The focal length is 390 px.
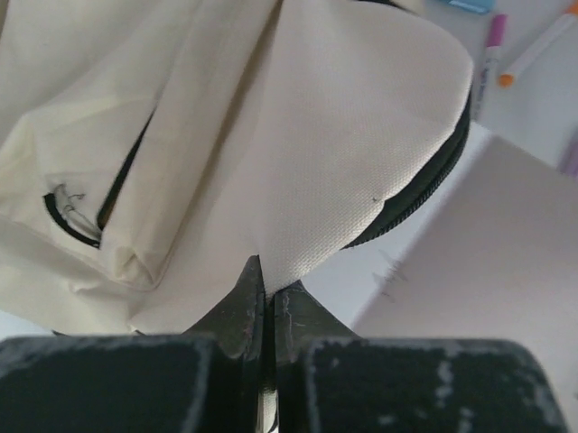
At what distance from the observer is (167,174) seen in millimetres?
292

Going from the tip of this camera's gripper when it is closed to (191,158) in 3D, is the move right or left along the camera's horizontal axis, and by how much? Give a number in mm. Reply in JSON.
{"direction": "left", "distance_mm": 67}

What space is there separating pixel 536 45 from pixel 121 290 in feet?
1.458

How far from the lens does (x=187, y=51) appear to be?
11.10 inches

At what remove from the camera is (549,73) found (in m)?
0.394

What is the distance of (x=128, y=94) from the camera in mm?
291

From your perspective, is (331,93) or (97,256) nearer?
(331,93)

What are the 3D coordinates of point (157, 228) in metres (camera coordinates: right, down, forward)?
(-0.101, 0.009, 0.295)

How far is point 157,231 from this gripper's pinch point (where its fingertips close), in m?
0.174

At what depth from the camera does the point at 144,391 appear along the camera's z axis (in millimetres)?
31

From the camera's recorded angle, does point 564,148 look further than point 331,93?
Yes

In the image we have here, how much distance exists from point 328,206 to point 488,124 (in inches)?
13.40

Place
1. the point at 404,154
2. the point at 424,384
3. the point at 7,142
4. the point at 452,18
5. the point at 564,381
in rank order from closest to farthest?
1. the point at 424,384
2. the point at 404,154
3. the point at 564,381
4. the point at 7,142
5. the point at 452,18

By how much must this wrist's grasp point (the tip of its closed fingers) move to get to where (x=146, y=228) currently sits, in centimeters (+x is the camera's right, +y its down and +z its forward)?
(-10.2, -0.9, 14.4)

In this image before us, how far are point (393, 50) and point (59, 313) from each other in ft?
0.983

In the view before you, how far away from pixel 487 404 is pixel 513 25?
0.452 metres

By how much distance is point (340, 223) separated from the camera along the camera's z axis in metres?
0.111

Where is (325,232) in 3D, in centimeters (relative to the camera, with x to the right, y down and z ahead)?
(1.0, 0.5, 11.1)

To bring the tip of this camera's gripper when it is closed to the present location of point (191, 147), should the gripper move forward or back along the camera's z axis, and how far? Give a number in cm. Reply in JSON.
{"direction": "forward", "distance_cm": 14.0}

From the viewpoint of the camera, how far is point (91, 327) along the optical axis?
0.299 metres

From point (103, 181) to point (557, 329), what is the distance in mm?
317

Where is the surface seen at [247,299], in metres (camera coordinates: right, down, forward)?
(-0.011, 0.021, 0.098)

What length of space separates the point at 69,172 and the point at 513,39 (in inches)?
16.57

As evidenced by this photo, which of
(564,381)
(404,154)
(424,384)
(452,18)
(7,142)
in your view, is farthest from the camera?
(452,18)

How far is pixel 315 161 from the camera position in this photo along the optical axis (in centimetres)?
12.3

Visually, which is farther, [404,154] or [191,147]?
[191,147]

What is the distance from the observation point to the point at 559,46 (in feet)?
1.287
